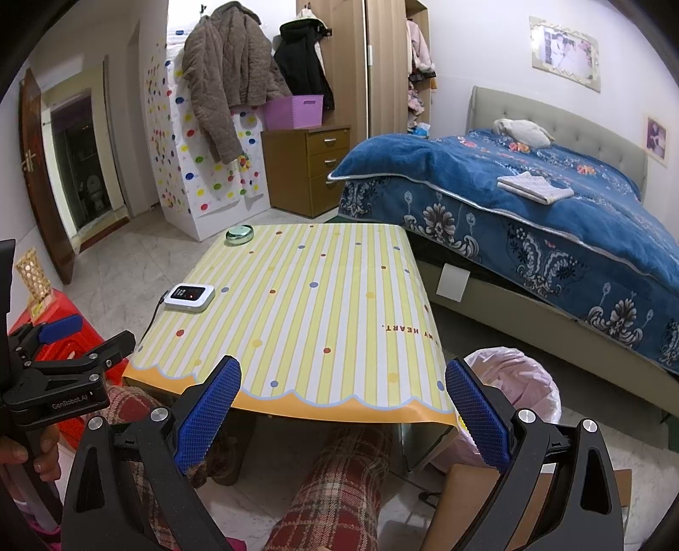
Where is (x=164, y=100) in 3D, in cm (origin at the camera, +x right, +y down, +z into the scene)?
(-104.1, -110.0, 95.1)

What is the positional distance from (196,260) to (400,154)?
127.2cm

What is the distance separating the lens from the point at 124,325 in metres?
0.945

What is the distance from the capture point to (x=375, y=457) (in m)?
0.371

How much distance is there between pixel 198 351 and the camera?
32.8 centimetres

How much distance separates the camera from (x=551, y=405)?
0.374 metres

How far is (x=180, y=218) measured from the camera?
1.590 metres

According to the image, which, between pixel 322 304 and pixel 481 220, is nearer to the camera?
pixel 322 304

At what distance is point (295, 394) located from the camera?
283mm

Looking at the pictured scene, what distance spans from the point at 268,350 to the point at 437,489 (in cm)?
56.0

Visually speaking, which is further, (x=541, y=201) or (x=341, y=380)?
(x=541, y=201)

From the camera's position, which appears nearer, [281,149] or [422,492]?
[422,492]

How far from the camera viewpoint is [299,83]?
4.396ft

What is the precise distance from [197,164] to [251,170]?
41.3 centimetres

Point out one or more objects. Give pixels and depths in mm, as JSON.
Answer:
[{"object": "pale pink bag", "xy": [514, 381], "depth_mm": 492}]

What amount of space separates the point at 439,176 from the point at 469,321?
581 mm

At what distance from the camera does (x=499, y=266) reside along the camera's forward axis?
0.589 metres

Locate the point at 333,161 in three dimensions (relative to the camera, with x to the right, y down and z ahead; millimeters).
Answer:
(-61, -827, 1567)
